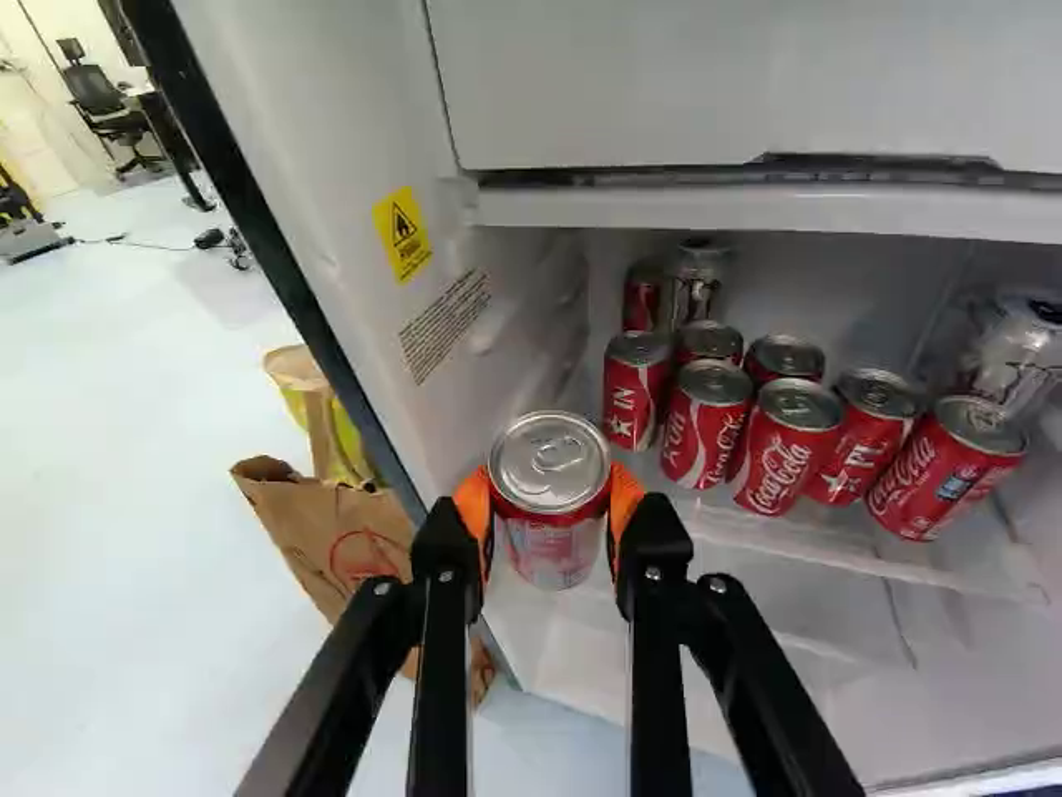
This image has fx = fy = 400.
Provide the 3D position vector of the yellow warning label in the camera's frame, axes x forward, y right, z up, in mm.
158, -60, 79
